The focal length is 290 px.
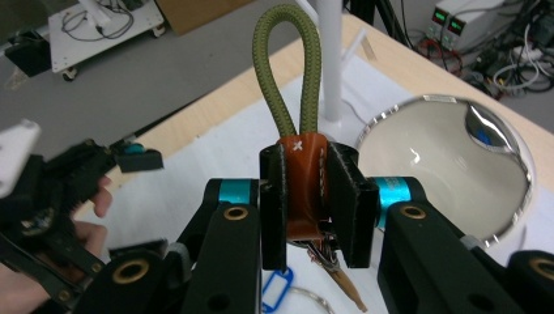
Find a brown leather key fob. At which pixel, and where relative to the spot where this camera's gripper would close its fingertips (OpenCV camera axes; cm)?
[301, 190], offset (0.0, 0.5, -1.2)

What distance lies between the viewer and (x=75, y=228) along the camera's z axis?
8.66 inches

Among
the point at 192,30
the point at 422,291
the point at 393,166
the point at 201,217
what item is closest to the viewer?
the point at 422,291

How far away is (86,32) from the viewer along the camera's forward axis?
1.635 metres

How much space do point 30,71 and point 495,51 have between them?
2.389m

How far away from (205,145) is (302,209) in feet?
1.020

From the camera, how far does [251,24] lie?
1.535 metres

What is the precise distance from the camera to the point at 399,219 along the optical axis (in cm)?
6.6

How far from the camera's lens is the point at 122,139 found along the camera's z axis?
127.8 cm

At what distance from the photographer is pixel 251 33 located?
4.914 feet

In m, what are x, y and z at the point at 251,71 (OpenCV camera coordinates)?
(-0.042, -0.143, 0.476)

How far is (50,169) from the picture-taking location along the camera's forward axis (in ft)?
0.765

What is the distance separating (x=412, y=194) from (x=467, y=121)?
16.5 cm

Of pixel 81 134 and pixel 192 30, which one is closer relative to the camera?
pixel 81 134

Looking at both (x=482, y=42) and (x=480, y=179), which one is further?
(x=482, y=42)

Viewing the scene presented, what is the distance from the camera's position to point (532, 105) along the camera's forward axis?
1031mm

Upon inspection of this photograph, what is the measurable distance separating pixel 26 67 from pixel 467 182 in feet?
7.205

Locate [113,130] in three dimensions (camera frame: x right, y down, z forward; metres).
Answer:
(-0.763, -0.122, 1.317)
